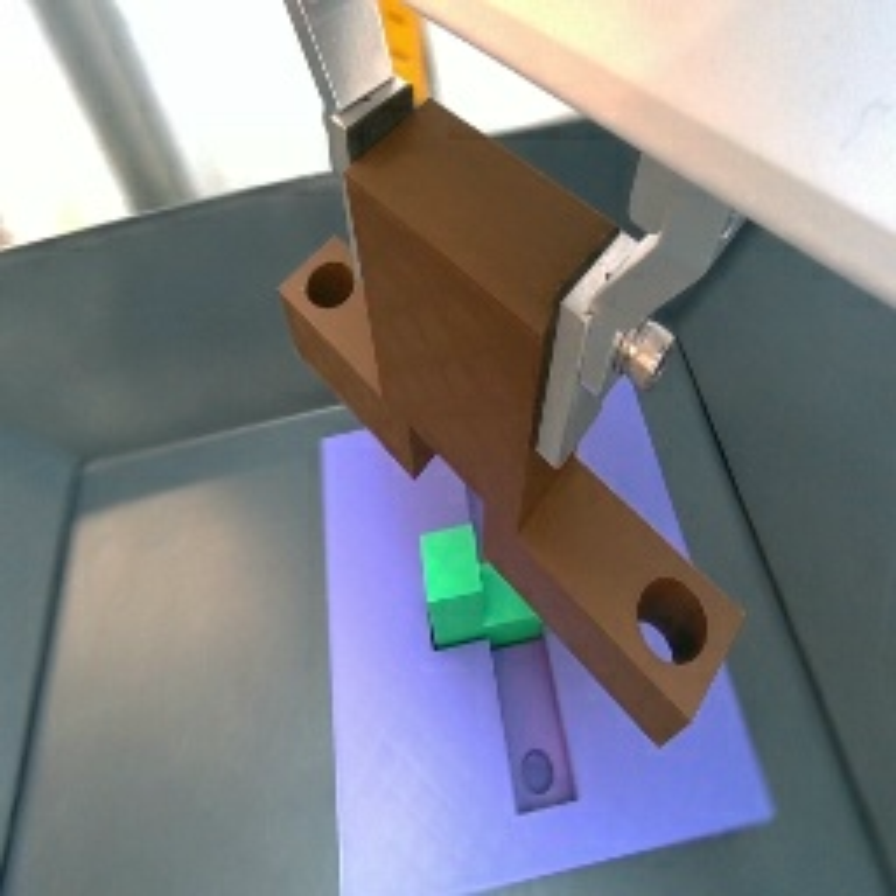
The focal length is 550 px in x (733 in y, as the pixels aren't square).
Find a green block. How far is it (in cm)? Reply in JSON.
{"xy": [456, 603], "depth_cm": 29.6}
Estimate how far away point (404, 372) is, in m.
0.165
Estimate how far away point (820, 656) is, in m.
0.350
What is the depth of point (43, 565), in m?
0.426
